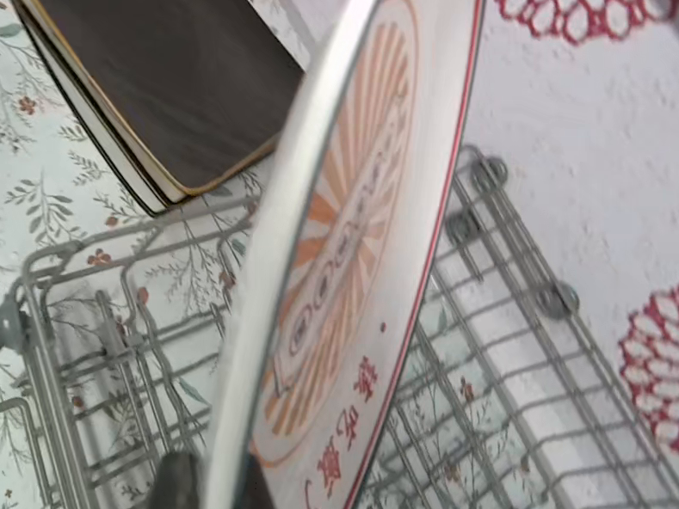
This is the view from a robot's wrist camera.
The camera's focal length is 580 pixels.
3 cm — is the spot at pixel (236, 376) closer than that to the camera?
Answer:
no
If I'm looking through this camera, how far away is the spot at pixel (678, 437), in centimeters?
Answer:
59.0 cm
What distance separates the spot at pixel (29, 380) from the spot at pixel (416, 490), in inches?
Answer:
12.0 in
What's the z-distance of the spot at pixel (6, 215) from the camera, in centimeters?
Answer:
36.2 cm
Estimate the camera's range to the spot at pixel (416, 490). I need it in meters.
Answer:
0.499 m
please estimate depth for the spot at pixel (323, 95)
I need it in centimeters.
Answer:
7.3 cm
